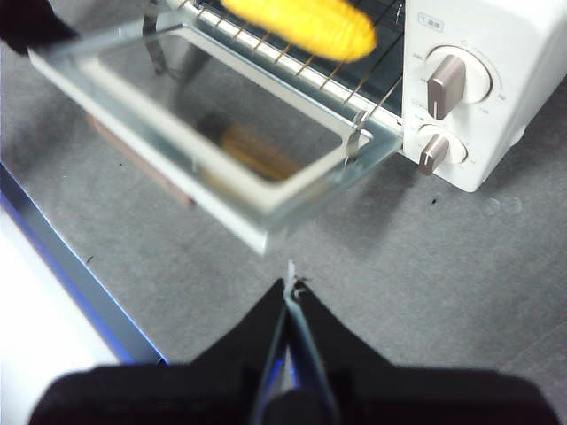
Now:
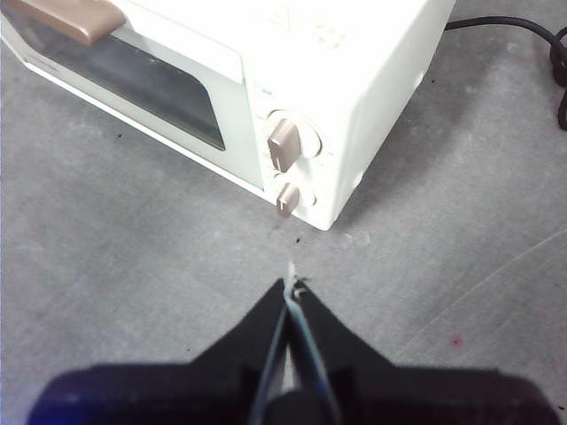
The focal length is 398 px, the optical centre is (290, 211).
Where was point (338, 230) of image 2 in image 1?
[483, 194]
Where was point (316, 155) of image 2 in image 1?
[482, 99]
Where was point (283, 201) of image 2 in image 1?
[429, 154]
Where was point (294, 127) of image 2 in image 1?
[461, 64]
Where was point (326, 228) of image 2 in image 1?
[472, 190]
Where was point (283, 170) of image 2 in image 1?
[439, 117]
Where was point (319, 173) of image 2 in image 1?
[480, 122]
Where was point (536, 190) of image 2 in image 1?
out of view
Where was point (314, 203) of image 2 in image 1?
[464, 159]
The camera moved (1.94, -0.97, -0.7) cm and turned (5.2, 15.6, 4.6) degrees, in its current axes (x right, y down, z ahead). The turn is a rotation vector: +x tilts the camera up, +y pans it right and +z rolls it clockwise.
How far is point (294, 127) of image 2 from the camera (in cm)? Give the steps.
Match in image 1: (461, 64)
Lens distortion: small
Without the rotation = (461, 64) rotated by (-5.2, -15.6, -4.6) degrees = (331, 105)
Disparity in x = 331 - 294 = 37 px
Pixels from centre = 331 - 290 = 41 px
Depth = (focal length * move right - pixels from centre * move ahead) / disparity = (398 * 1.94 - 41 * (-0.7)) / 37 = (772.12 - (-28.7)) / 37 = 800.82 / 37 = 21.6 cm
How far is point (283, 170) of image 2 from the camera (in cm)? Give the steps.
Match in image 1: (439, 117)
Lens distortion: small
Without the rotation = (439, 117) rotated by (-5.2, -15.6, -4.6) degrees = (317, 152)
Disparity in x = 317 - 283 = 34 px
Pixels from centre = 317 - 290 = 27 px
Depth = (focal length * move right - pixels from centre * move ahead) / disparity = (398 * 1.94 - 27 * (-0.7)) / 34 = (772.12 - (-18.9)) / 34 = 791.02 / 34 = 23.3 cm
